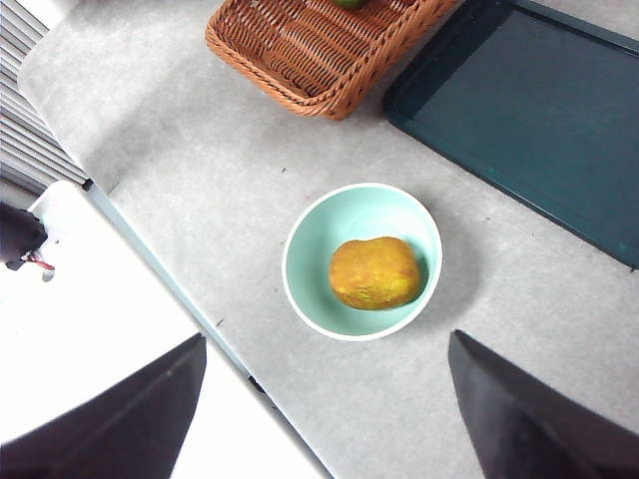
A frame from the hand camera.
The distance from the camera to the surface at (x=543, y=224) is 0.345m.
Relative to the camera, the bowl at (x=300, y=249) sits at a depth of 0.349m.
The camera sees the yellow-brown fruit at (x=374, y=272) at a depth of 0.329m.
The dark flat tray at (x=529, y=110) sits 0.377m from the camera.
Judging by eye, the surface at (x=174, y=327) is 0.422m from the camera.
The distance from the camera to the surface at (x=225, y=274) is 0.424m.
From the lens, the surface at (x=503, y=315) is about 0.333m away.
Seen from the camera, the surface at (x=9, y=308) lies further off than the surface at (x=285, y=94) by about 0.106m.
